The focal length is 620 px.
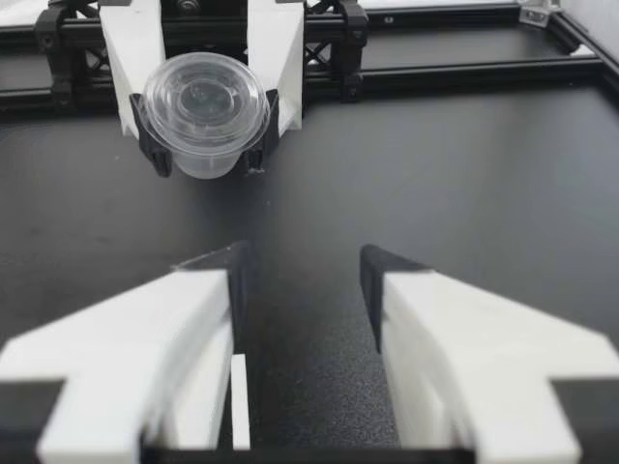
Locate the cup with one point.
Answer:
[204, 110]

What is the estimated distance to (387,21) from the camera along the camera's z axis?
0.648 meters
